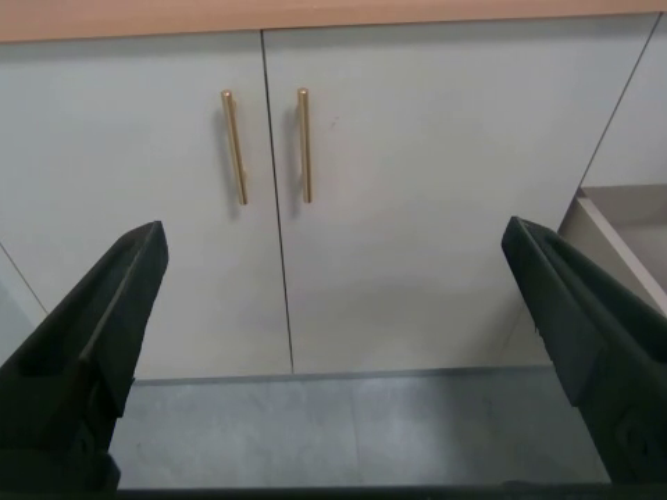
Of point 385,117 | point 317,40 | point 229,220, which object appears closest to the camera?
point 317,40

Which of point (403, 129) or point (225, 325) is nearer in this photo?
point (403, 129)

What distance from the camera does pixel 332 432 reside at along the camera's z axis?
0.906m

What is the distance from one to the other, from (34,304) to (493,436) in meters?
0.870

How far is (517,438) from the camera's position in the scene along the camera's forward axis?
91.3cm

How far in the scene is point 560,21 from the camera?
0.462 metres

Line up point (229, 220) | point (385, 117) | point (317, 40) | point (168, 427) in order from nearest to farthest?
point (317, 40), point (385, 117), point (229, 220), point (168, 427)

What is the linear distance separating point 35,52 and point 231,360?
576mm

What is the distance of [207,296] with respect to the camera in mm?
698

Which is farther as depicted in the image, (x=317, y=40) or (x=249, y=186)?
(x=249, y=186)

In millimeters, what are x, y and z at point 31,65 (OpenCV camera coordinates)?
(-303, -184, 431)

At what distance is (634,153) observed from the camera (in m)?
0.595

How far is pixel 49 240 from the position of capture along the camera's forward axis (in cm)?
58.9

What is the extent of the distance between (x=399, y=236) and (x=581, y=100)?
0.885 feet

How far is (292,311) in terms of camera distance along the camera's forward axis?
2.442 feet

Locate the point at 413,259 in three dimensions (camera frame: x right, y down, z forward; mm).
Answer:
(117, 13, 686)

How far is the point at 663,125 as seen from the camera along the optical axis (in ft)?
1.872

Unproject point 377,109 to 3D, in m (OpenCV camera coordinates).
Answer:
(0.047, -0.157, 0.508)

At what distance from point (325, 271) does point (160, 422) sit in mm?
517

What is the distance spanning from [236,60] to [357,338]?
1.721 ft

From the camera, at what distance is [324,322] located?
2.540 feet

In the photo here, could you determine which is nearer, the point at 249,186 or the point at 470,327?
the point at 249,186

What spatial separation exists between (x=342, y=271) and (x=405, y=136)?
0.770 feet
